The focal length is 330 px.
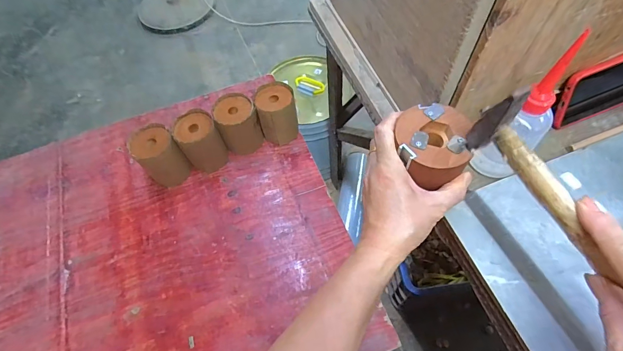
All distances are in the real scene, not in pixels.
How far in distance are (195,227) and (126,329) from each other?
20.3cm

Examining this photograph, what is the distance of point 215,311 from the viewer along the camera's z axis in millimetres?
580

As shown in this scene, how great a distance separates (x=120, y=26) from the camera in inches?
56.74

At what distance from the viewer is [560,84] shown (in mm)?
399

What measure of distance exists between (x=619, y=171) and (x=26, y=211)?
0.973 meters

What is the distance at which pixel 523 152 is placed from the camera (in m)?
0.263

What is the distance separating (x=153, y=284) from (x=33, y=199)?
33.1cm

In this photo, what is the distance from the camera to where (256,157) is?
72.4cm

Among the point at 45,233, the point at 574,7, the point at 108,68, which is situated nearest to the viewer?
the point at 574,7

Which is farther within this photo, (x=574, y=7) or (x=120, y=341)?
(x=120, y=341)

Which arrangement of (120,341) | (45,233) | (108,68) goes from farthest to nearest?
(108,68)
(45,233)
(120,341)

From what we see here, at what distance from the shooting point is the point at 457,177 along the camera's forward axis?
1.092ft

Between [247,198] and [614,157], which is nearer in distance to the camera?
[614,157]

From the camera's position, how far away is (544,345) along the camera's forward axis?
12.09 inches

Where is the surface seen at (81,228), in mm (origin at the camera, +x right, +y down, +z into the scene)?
(-451, 104, 656)

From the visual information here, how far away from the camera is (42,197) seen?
68.8 centimetres

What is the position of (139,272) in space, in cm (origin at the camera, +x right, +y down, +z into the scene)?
(-31.5, 17.8, 61.4)

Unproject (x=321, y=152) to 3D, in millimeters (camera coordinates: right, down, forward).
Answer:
(34, -75, 1110)

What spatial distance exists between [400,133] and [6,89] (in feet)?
5.433

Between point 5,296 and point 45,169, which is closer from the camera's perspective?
point 5,296

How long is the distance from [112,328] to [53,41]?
1.408 meters

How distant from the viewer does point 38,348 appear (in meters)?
0.556

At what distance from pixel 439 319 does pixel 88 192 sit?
922 millimetres
